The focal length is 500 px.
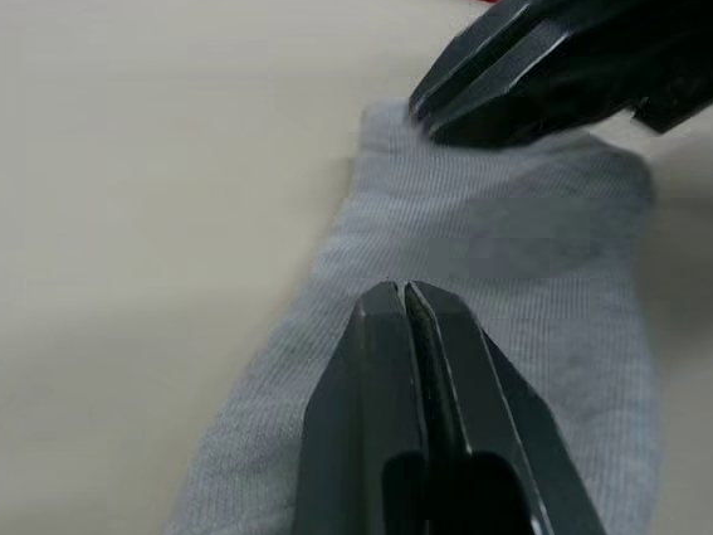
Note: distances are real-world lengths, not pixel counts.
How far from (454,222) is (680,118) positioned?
0.063 meters

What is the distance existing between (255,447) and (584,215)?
112 mm

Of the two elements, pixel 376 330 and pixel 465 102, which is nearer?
pixel 376 330

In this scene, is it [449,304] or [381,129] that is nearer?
[449,304]

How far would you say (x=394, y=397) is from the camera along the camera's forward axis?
2.45 inches

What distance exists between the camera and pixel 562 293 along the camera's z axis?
0.380 feet

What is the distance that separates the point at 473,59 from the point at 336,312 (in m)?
0.062

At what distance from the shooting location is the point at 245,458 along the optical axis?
0.271ft

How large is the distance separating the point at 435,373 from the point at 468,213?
3.20 inches

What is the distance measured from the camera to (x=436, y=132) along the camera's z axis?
0.341 ft

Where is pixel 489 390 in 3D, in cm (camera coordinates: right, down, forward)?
(1.7, 1.6, 6.4)

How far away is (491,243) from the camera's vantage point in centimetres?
12.9

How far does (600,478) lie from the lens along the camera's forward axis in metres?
0.082

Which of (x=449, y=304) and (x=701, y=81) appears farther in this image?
(x=701, y=81)

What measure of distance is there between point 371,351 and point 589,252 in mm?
86

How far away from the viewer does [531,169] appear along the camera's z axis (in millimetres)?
159

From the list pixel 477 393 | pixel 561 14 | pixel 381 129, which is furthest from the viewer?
pixel 381 129

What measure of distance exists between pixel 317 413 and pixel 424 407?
0.046 ft

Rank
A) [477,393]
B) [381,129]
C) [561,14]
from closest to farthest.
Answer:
[477,393], [561,14], [381,129]

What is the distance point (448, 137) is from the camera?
10.5 cm

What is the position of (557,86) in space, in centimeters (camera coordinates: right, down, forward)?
(4.1, -3.7, 10.1)

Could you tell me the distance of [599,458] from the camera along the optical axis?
0.278 feet

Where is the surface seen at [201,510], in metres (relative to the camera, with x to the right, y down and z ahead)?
(-0.024, 0.038, 0.077)
